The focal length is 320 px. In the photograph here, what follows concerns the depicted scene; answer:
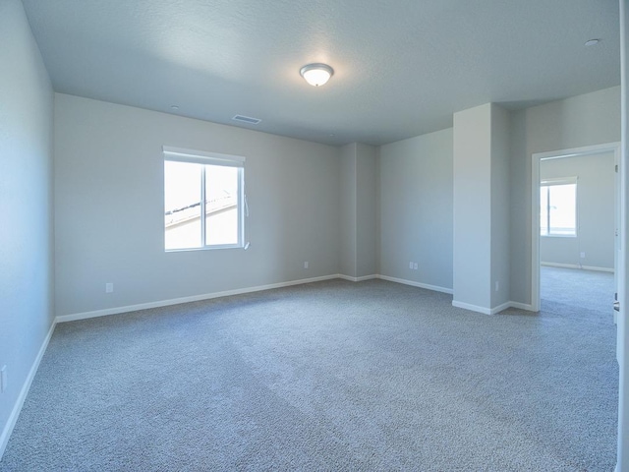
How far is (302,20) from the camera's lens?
2.31 m

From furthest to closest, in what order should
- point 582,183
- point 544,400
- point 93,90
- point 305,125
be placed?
point 582,183 → point 305,125 → point 93,90 → point 544,400

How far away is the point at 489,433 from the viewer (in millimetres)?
1783

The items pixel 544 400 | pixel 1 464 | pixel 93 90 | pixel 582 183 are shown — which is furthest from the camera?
pixel 582 183

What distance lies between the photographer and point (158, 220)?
430 cm

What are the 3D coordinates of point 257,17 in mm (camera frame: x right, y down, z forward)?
(-411, -1564, 2268)

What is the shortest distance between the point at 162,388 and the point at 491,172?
4.13m

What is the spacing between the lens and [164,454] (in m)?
1.62

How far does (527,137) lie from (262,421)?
4474 millimetres

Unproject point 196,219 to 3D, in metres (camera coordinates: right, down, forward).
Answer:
(-1.77, -0.24, 4.74)

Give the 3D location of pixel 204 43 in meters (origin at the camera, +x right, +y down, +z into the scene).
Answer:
(-0.89, -1.57, 2.58)

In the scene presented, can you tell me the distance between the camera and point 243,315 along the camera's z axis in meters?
3.97

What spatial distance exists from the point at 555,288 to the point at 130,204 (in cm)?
672

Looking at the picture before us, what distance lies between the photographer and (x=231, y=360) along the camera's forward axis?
107 inches

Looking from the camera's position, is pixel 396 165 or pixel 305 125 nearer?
pixel 305 125

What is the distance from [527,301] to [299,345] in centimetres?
314

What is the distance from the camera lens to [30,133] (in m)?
2.47

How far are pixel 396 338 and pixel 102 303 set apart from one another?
11.6 ft

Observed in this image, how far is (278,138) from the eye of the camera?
215 inches

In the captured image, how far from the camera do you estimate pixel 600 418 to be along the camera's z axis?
1.90 meters

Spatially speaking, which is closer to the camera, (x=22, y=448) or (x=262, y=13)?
(x=22, y=448)

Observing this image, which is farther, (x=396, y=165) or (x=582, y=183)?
(x=582, y=183)

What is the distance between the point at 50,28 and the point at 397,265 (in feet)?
18.0
